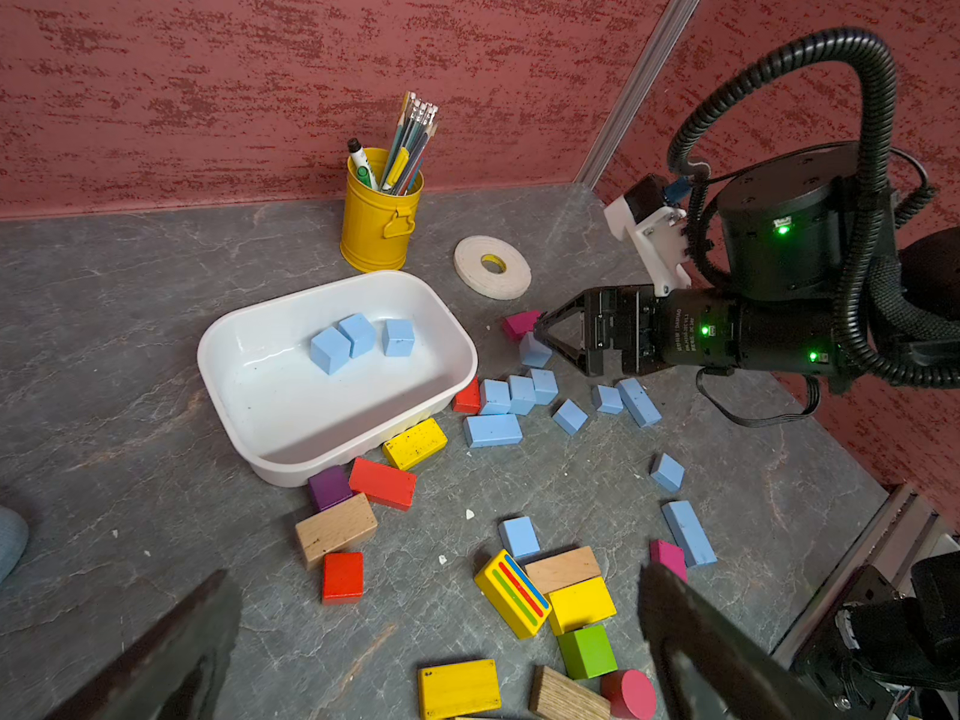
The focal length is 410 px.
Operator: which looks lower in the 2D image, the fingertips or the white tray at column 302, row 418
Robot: In the 2D image, the fingertips appear lower than the white tray at column 302, row 418.
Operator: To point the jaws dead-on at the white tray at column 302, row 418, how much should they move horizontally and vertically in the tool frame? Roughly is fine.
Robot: Shift 13 centimetres left and 14 centimetres down.
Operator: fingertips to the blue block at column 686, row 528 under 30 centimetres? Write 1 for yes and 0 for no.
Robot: 0
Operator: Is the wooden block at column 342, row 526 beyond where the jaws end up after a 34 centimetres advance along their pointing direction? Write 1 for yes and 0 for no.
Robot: 0
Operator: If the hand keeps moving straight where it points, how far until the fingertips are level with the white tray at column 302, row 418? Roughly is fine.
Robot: 27 centimetres more.
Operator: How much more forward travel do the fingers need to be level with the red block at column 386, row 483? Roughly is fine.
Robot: Around 22 centimetres to go.
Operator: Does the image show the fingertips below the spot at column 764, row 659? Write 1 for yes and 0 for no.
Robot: 0.
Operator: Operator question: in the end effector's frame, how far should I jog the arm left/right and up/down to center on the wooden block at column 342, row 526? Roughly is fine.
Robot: You'd move 8 centimetres left and 17 centimetres down.
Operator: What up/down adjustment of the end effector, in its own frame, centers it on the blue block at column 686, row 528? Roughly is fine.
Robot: It's 26 centimetres down in the gripper's frame.
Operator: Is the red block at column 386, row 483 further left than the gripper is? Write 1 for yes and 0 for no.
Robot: 1
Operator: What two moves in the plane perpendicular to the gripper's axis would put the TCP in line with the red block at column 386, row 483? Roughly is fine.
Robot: It's 5 centimetres left and 18 centimetres down in the gripper's frame.
